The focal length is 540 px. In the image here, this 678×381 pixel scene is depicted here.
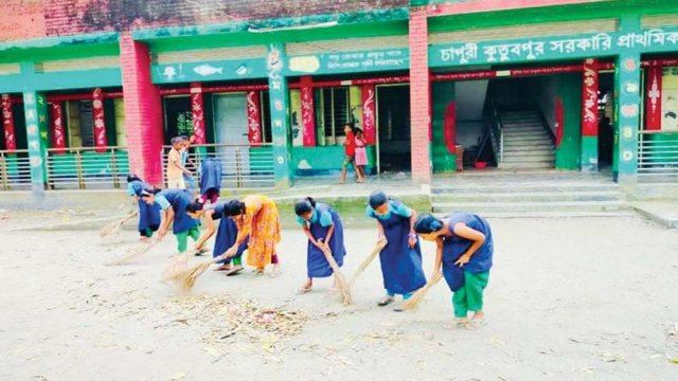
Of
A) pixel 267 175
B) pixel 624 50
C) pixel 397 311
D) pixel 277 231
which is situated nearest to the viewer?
pixel 397 311

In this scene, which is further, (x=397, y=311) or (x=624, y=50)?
(x=624, y=50)

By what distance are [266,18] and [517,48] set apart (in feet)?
16.4

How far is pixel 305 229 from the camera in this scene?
5.58 m

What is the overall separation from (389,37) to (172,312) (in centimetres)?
741

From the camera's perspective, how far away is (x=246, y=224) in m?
6.07

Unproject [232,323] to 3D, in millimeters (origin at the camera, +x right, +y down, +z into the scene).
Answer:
(-971, 1212, 4941)

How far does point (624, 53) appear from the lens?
392 inches

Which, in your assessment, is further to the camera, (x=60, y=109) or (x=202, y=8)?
(x=60, y=109)

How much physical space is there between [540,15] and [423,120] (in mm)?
2886

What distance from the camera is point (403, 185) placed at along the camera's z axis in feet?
35.8

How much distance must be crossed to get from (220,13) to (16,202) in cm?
668

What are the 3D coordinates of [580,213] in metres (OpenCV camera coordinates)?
(4.14, 0.39, 9.32)

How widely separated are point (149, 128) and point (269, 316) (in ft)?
27.5

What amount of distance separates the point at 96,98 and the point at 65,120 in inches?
53.5

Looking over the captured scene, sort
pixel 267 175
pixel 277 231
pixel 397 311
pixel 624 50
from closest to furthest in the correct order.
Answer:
pixel 397 311 < pixel 277 231 < pixel 624 50 < pixel 267 175

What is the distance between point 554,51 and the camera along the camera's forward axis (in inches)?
398

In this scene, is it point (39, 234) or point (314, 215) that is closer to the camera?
point (314, 215)

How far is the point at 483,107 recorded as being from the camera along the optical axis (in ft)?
54.9

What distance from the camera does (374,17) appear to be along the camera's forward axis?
34.1 feet

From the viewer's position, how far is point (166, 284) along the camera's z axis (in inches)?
242

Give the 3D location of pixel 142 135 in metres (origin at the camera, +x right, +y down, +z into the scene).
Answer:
(-4.32, -1.20, 11.91)

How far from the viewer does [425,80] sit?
1049 cm
